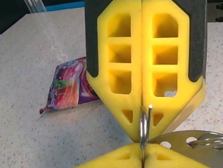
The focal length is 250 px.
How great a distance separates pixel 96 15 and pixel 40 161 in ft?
0.963

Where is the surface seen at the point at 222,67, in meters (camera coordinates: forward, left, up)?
(0.371, -0.170, 0.025)

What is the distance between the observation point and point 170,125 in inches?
4.10

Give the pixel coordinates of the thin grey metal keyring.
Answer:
[144,131]

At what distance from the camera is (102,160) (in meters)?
0.080

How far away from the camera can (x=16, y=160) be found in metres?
0.371

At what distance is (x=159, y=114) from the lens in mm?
104

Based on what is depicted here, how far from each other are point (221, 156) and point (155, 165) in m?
0.039

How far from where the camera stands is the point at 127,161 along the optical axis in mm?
78

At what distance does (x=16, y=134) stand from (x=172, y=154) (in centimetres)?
37.5

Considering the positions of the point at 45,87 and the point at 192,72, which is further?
the point at 45,87

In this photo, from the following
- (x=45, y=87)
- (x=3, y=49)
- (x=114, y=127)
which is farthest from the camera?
(x=3, y=49)

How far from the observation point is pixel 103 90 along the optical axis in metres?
0.110

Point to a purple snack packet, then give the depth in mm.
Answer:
(69, 84), 411 mm

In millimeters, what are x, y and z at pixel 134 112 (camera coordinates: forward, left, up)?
(106, -10, -12)

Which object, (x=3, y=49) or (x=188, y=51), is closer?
(x=188, y=51)

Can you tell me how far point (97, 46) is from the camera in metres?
0.108

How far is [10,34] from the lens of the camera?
2.479ft

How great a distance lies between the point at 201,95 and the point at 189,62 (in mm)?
16
